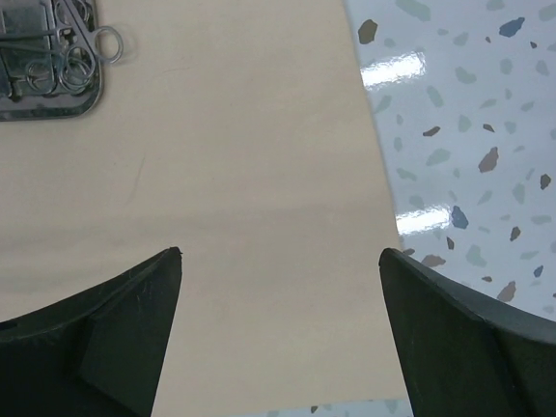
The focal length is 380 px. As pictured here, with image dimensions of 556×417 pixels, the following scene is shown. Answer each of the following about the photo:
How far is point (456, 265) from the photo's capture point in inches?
12.92

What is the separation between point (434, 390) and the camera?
0.095 meters

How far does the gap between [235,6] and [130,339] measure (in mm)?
286

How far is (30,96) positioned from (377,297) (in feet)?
1.171

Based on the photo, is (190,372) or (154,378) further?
(190,372)

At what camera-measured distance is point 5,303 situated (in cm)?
38.3

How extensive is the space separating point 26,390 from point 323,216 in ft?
0.931

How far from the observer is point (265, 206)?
33.5 cm

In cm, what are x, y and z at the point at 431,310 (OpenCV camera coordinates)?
(4.0, 2.6, 9.7)

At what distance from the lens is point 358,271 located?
1.109ft

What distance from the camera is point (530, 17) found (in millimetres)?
286

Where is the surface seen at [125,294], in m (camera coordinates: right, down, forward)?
(-0.039, 0.022, 0.097)

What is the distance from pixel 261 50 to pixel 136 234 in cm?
19.7

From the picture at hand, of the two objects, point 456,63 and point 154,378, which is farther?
point 456,63

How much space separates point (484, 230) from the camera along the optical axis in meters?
0.320

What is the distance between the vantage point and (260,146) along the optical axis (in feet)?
1.069

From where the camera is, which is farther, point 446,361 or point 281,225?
point 281,225
